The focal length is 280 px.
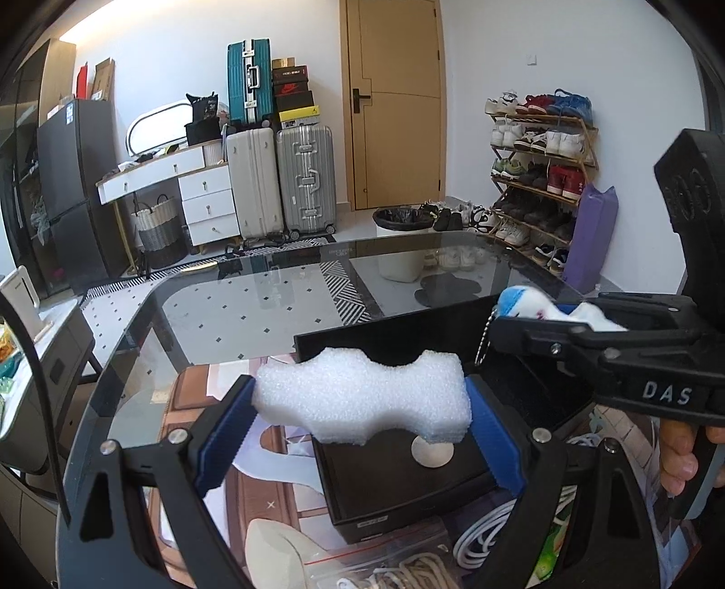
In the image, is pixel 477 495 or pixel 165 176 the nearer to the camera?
pixel 477 495

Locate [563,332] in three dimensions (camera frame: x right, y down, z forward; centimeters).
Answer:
(9.0, 1.4, 9.9)

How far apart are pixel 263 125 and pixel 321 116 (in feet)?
1.997

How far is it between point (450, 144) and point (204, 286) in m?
2.487

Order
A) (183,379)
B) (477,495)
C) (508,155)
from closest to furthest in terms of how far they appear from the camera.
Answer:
(477,495)
(183,379)
(508,155)

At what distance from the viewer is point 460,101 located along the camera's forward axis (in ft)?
5.947

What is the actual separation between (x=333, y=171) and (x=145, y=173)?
124.6 centimetres

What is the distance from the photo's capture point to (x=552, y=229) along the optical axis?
120.8cm

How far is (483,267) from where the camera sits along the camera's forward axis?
437 millimetres

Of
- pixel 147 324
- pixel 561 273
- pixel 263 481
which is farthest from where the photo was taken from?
pixel 561 273

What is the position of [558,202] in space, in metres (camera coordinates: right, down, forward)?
(1.136, -0.571, 1.239)

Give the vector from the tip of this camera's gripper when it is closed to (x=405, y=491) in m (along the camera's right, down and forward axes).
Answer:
(0.029, 0.087, 0.016)

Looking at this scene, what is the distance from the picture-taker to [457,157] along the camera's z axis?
6.998 ft

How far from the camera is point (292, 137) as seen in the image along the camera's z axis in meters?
1.425

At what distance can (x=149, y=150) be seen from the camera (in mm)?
1389

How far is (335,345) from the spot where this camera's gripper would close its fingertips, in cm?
4.9

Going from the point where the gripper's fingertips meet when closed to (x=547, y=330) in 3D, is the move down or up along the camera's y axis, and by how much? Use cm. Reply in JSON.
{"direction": "up", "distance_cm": 2.1}

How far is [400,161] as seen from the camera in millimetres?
2193

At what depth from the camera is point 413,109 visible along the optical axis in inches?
76.72

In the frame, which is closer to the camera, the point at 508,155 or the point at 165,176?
the point at 165,176

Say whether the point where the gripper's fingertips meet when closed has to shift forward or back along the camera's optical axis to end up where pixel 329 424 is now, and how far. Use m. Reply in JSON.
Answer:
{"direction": "back", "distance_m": 0.031}

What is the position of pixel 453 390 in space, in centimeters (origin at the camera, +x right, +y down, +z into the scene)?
(3.8, 3.7, 10.6)

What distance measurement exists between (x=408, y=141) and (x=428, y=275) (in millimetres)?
2174

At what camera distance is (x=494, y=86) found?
1408mm

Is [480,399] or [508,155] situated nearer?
[480,399]

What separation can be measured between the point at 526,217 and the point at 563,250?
30.0cm

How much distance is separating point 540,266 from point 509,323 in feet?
1.319
